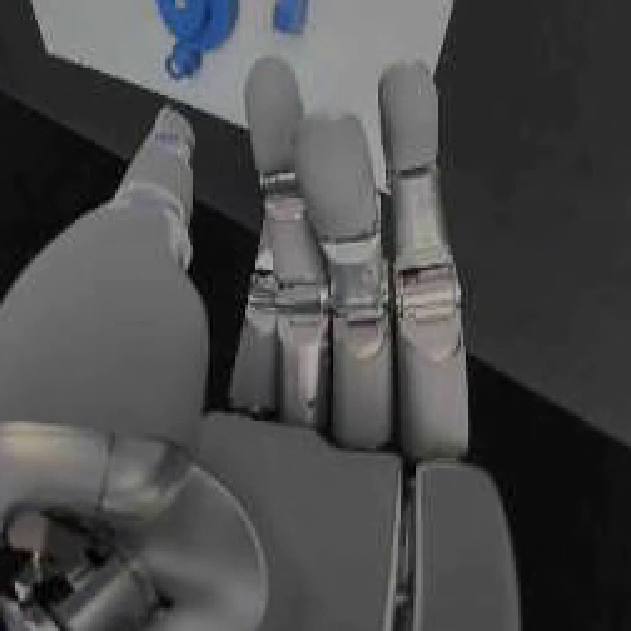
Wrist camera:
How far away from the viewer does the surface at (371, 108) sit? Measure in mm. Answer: 182 millimeters.
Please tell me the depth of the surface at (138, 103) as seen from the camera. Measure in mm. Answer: 267 millimeters.
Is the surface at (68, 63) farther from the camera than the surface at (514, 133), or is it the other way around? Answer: The surface at (68, 63).
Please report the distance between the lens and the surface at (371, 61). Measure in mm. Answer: 163 millimeters.
